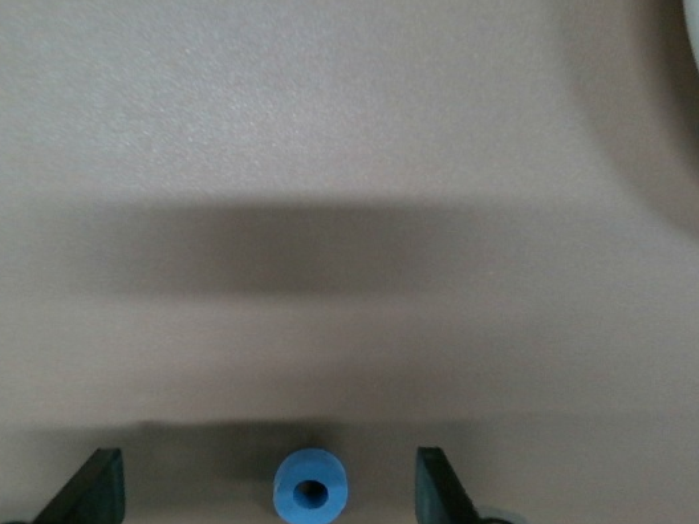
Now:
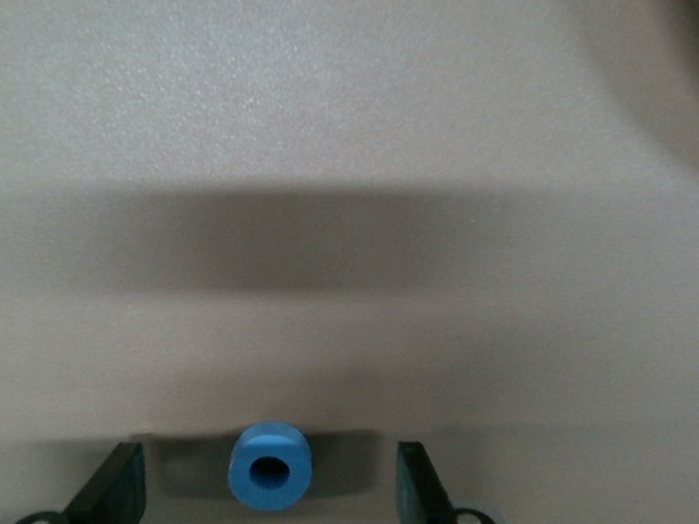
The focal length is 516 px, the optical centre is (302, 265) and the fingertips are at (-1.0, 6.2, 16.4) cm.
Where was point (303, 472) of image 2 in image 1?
[339, 494]
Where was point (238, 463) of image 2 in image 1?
[283, 486]
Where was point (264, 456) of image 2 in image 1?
[306, 480]
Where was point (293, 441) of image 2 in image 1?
[331, 466]
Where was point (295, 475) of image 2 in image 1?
[332, 496]
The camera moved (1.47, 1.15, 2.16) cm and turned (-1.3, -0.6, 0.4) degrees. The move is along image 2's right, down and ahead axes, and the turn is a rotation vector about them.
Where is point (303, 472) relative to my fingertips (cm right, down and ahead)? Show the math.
Same point in image 1: (339, 494)
Lens distortion: small
Corrected for the turn = (339, 494) rotated by (1.3, 0.6, -0.4) degrees = (346, 480)
Disparity in x = 346 - 303 = 43 px
Pixels from centre = 346 - 302 = 44 px
Depth = (focal length × move right - pixels from centre × move ahead) / disparity = (516 × 1.47 - 44 × 2.16) / 43 = (758.52 - 95.04) / 43 = 663.48 / 43 = 15.4 cm
Right of the camera = (x - centre x) × depth / focal length = (303 - 302) × 15.4 / 516 = 0.0 cm
Down from the camera = (y - centre y) × depth / focal length = (472 - 265) × 15.4 / 516 = 6.2 cm
From the fingertips = (right, down, depth) - fingertips = (0.0, 6.2, 15.4) - (-1.0, 6.2, 16.4) = (1.0, 0.0, -1.0) cm
Would the fingertips close on that exact spot? yes
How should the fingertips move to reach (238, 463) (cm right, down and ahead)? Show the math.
Same point in image 1: (283, 486)
Lens distortion: small
Corrected for the turn = (283, 486) rotated by (1.3, 0.6, -0.4) degrees = (290, 472)
Disparity in x = 290 - 238 = 52 px
Pixels from centre = 290 - 302 = -12 px
Depth = (focal length × move right - pixels from centre × move ahead) / disparity = (516 × 1.47 - (-12) × 2.16) / 52 = (758.52 - (-25.92)) / 52 = 784.44 / 52 = 15.1 cm
Right of the camera = (x - centre x) × depth / focal length = (238 - 302) × 15.1 / 516 = -1.9 cm
Down from the camera = (y - centre y) × depth / focal length = (463 - 265) × 15.1 / 516 = 5.8 cm
From the fingertips = (right, down, depth) - fingertips = (-1.9, 5.8, 15.1) - (-1.0, 6.2, 16.4) = (-0.9, -0.4, -1.3) cm
Would the fingertips close on that exact spot? yes
